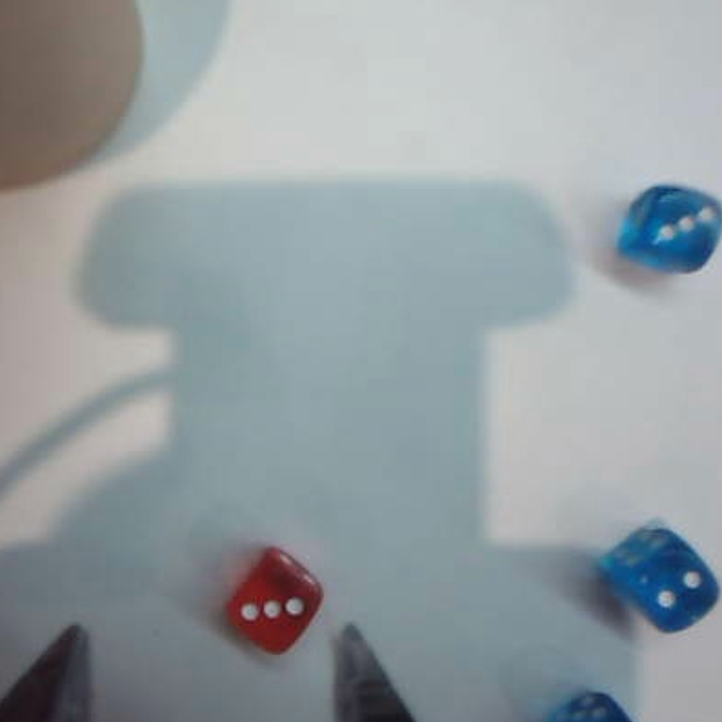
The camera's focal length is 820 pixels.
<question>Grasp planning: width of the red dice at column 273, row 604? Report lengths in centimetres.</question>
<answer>I'd estimate 1.2 centimetres.</answer>
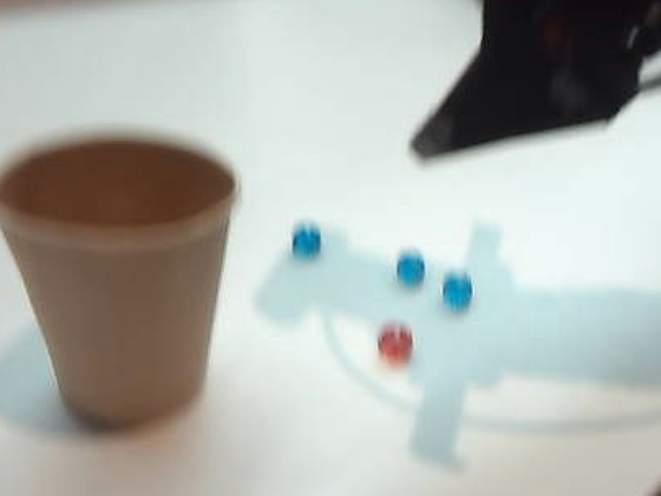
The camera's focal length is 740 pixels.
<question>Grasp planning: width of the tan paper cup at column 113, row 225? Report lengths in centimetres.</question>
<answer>I'd estimate 6.6 centimetres.</answer>
